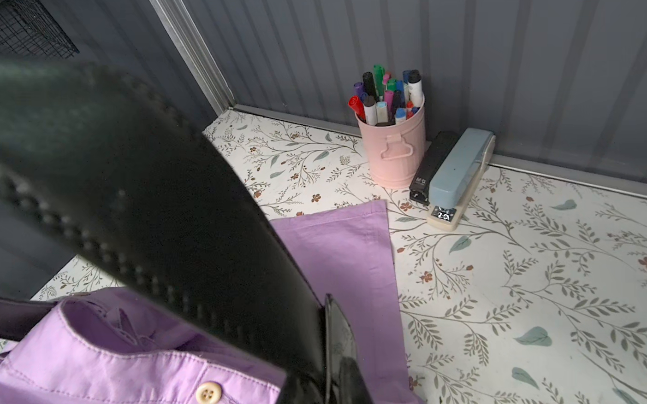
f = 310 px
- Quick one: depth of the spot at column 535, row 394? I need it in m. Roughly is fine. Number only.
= 0.28
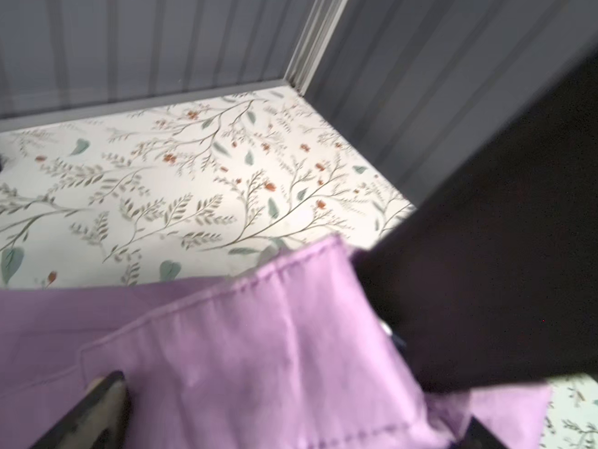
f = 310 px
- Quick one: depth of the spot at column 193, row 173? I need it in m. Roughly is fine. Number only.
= 0.35
